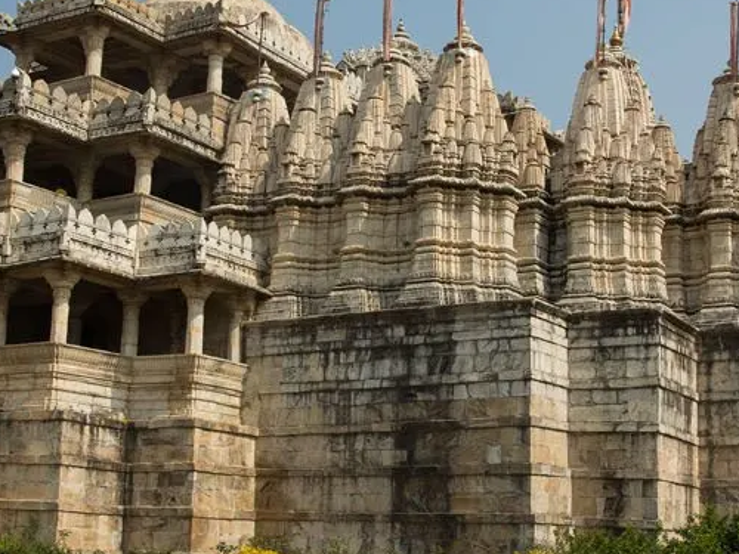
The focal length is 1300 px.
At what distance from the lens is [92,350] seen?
28.7m

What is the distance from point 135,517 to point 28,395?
11.9 feet

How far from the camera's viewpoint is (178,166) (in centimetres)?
3656

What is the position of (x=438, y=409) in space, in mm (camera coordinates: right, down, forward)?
(1405, 2711, 26289)

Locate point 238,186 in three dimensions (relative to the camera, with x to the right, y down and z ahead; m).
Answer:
(-3.34, -2.30, 33.65)

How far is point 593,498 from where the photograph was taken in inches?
1006

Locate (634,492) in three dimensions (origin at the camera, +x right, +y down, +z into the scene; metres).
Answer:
(5.22, 4.25, 25.19)

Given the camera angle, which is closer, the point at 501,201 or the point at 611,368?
the point at 611,368

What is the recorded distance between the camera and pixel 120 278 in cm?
2956

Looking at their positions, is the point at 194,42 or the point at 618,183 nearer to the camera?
the point at 618,183

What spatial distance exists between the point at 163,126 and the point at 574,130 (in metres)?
10.4

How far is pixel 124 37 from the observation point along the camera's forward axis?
3664 cm

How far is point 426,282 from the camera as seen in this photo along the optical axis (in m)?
30.0

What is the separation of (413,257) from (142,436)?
7.71 m

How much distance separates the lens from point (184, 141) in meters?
33.9

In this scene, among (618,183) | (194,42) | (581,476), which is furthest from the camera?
(194,42)

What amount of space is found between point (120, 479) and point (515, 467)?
8332mm

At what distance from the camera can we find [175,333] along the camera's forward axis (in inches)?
1268

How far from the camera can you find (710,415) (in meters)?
27.7

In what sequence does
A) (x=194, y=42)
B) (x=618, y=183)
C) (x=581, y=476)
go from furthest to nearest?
(x=194, y=42) > (x=618, y=183) > (x=581, y=476)

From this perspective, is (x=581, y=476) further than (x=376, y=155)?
No

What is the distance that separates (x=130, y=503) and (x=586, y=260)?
11634 mm

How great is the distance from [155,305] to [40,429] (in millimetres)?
6990
